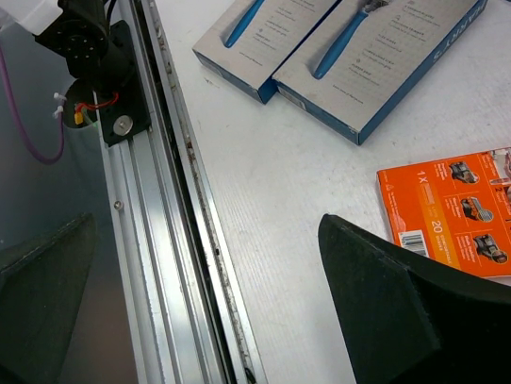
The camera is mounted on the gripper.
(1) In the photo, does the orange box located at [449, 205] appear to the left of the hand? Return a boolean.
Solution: False
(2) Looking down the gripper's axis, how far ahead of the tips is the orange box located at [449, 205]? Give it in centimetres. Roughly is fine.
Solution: Something like 9 centimetres.
